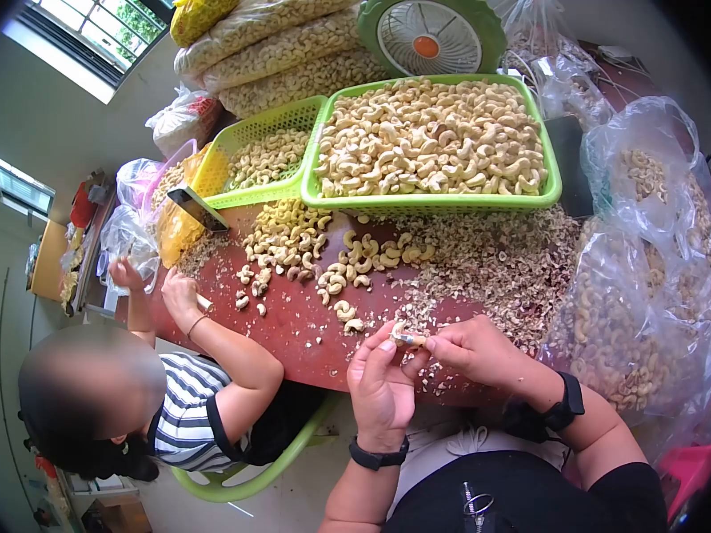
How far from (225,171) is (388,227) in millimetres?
457

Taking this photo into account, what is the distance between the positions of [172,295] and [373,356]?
0.308 meters

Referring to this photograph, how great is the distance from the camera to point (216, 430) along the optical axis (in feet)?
0.968

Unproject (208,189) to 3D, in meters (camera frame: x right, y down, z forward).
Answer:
(-0.348, -0.190, 0.569)

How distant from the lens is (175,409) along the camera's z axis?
310 mm

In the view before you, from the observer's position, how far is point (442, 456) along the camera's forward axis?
32.1cm

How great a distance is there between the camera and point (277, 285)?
45.0cm

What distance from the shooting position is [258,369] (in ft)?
1.136

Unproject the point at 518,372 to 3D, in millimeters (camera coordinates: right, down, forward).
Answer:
(159, 99, 215)

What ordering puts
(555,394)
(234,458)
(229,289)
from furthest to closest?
(229,289), (234,458), (555,394)

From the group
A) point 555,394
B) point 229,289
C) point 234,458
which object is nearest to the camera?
point 555,394

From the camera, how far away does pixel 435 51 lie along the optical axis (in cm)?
34.5

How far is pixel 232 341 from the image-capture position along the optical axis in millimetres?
350

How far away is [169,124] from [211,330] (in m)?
0.772

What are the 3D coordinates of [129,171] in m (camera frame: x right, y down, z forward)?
(-0.847, -0.376, 0.725)

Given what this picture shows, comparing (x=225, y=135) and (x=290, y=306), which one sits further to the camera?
(x=225, y=135)

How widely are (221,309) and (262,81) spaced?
526mm

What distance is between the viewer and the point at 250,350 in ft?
1.168

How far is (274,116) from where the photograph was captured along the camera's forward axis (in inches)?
21.20

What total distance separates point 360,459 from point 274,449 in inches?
14.34

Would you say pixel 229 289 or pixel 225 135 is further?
pixel 225 135

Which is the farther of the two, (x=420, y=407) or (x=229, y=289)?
(x=229, y=289)

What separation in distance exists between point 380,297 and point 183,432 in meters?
0.352
